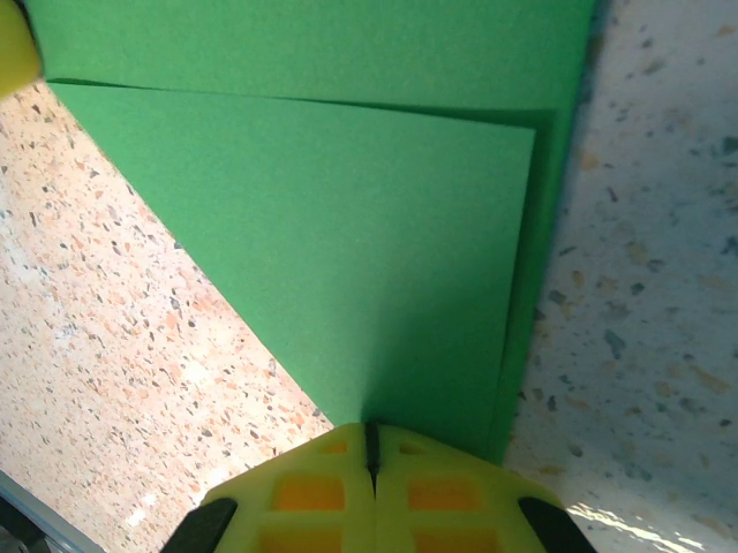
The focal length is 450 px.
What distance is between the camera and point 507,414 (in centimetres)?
7.5

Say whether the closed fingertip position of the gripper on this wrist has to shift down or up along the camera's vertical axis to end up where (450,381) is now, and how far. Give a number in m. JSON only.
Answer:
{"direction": "up", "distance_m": 0.018}

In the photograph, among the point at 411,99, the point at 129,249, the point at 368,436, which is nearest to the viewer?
the point at 411,99

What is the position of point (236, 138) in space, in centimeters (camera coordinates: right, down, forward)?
(-2.3, -2.4, 7.6)

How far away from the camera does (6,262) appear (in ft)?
0.48

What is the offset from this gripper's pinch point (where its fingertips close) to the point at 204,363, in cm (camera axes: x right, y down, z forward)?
(-4.3, -1.4, 2.0)

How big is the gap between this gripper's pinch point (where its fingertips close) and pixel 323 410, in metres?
0.01

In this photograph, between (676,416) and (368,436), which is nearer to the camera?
(676,416)

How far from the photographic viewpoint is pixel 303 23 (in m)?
0.06

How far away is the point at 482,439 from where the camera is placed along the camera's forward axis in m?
0.08

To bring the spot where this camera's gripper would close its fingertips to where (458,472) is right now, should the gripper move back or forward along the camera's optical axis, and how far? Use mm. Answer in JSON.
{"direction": "back", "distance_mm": 23}

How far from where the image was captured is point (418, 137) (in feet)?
0.20

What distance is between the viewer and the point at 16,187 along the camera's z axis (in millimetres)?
123

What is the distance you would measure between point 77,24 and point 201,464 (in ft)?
0.39

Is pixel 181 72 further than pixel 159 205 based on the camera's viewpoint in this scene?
No

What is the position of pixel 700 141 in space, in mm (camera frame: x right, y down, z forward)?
(36, -15, 49)

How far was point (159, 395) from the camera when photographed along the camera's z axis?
13.2 cm

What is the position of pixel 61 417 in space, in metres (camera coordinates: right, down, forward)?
(-0.125, 0.055, 0.180)

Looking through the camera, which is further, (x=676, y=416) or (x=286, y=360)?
(x=286, y=360)

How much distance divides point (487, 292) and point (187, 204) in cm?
6.1

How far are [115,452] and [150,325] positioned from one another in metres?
0.08

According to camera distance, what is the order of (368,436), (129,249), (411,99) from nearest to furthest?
(411,99), (368,436), (129,249)

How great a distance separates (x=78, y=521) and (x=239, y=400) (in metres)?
0.19

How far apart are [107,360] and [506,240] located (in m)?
0.13

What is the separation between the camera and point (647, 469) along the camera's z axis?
6.7 cm

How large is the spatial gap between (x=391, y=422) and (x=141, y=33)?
0.08 m

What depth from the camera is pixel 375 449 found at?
7.7 cm
